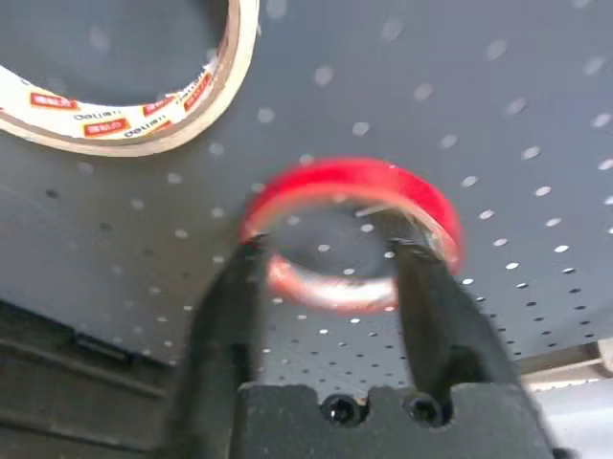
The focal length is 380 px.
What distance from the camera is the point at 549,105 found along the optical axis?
0.149 meters

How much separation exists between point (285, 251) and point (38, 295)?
151 millimetres

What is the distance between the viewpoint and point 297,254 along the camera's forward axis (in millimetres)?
205

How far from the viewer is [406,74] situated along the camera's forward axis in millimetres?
137

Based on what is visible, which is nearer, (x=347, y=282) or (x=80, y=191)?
(x=80, y=191)

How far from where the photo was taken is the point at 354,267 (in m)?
0.214

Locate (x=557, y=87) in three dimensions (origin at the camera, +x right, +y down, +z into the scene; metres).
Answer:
(0.098, -0.054, 0.144)

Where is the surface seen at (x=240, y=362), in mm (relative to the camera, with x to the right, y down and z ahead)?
(-15, 34, 95)

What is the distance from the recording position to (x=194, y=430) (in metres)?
0.077

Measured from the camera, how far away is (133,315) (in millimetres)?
242

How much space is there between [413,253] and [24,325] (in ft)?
0.746

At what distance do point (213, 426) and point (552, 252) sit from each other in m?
0.214

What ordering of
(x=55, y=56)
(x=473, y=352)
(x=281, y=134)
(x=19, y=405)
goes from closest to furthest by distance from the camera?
(x=473, y=352) → (x=55, y=56) → (x=281, y=134) → (x=19, y=405)

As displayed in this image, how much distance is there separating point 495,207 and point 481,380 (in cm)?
12.3

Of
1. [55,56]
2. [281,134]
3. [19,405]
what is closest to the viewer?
[55,56]

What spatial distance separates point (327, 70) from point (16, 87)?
104mm

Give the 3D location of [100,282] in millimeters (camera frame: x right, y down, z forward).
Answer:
(-116, 31, 217)

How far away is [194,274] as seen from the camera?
216 mm

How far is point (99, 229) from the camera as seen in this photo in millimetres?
187

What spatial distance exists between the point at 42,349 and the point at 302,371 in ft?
0.593

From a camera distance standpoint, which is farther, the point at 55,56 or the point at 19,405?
the point at 19,405

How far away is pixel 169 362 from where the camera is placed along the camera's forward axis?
289mm

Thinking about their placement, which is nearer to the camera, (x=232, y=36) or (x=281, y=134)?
(x=232, y=36)
